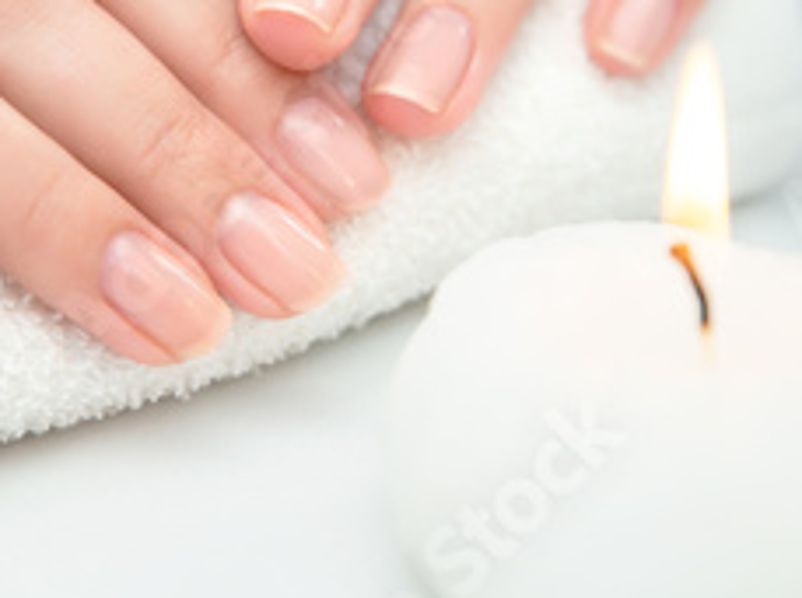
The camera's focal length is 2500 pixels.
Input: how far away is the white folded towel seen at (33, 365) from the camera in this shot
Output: 40.7 centimetres.
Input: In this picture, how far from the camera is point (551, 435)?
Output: 36.3 centimetres.
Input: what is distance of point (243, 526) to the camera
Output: 40.1 centimetres.
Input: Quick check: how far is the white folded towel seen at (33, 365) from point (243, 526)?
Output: 4.3 centimetres.
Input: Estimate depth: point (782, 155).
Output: 48.3 centimetres.
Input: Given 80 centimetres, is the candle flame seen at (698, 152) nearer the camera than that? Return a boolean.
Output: True
